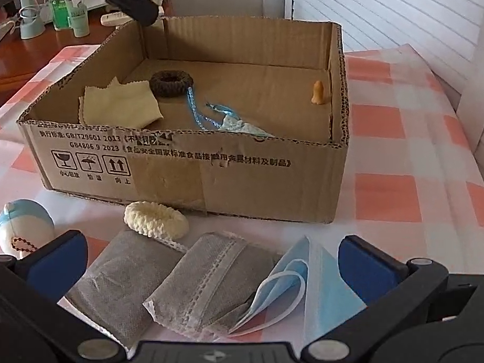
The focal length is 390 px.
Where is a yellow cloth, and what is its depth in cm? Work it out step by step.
Pixel: (129, 104)
Opposite edges: (79, 100), (157, 105)
Span in pixels = sqrt((157 - 79)**2 + (105 - 100)**2) = 78 px
Physical span ~ 7.8 cm
Distance from the camera = focal length * physical span / span in pixels = 390 * 7.8 / 78 = 39.0 cm
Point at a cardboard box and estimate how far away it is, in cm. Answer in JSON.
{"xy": [258, 66], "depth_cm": 46.3}
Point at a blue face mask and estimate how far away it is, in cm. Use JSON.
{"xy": [307, 267], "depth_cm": 21.6}
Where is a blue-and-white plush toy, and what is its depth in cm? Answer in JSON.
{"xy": [24, 225], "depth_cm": 24.5}
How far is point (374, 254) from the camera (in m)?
0.12
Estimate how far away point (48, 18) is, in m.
0.83
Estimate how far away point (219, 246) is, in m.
0.25
